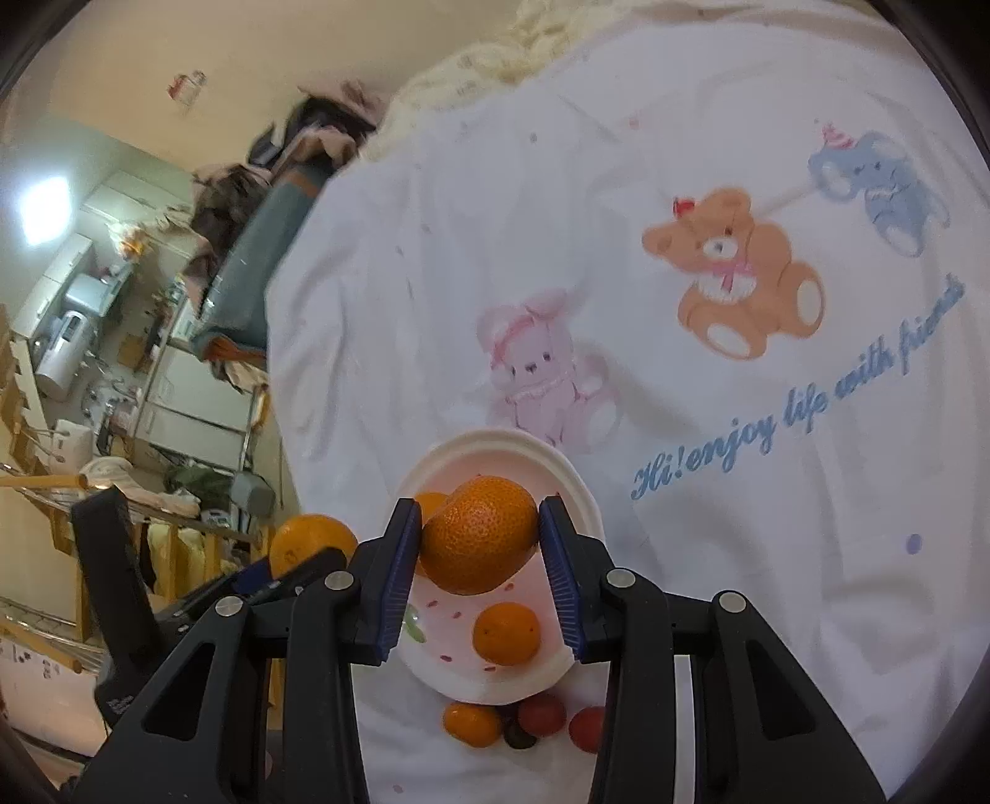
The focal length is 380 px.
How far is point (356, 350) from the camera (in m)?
0.44
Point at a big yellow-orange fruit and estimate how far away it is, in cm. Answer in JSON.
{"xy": [479, 540], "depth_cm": 11.1}
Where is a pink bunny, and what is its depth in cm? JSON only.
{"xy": [551, 392], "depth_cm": 26.9}
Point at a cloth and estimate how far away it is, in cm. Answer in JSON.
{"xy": [785, 442], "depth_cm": 15.5}
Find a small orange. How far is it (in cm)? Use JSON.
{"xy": [507, 629], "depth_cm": 20.3}
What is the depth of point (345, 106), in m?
0.84
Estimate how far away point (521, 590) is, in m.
0.24
